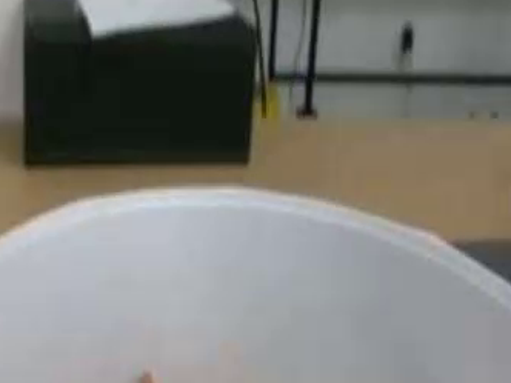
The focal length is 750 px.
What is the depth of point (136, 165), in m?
0.674
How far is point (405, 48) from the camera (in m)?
3.208
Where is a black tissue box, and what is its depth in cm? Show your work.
Location: (156, 97)
Edge pixels: (25, 79), (253, 79)
Size in the image = 253 - 25 = 228 px
Actual size: about 20.0 cm
Depth = focal length * actual size / size in the image = 750 * 20.0 / 228 = 65.8 cm
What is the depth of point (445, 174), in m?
0.720
